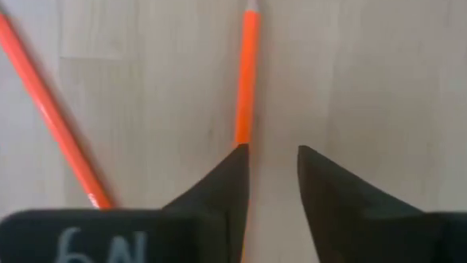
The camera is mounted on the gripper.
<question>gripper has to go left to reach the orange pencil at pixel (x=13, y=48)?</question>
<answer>Yes</answer>
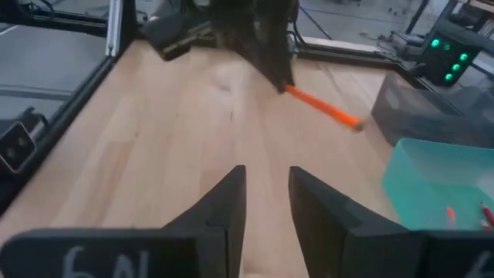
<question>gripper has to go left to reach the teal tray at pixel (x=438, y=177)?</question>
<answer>No</answer>
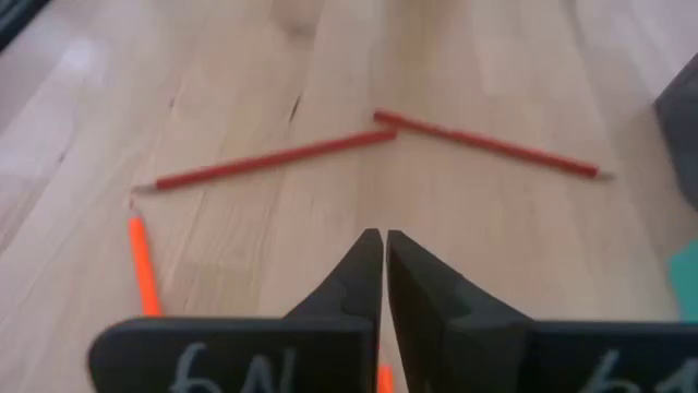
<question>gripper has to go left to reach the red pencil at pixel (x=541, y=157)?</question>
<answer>No</answer>
